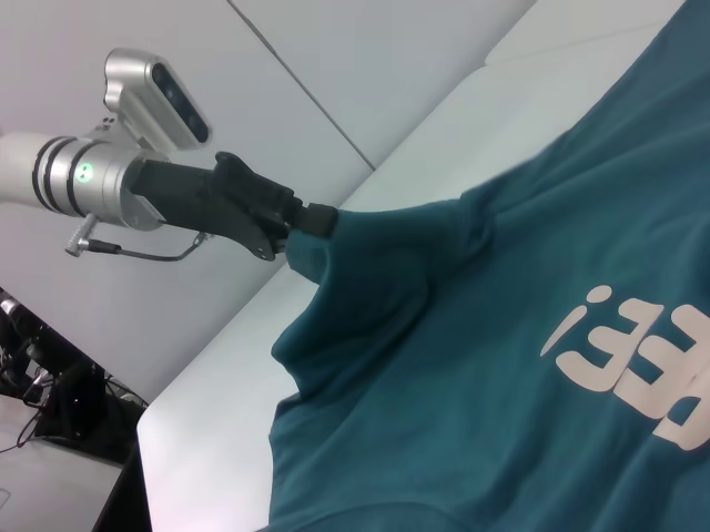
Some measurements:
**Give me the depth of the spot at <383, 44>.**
About 34.0 inches

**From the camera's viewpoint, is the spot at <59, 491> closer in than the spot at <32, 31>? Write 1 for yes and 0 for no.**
0

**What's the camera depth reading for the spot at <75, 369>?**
About 67.6 inches

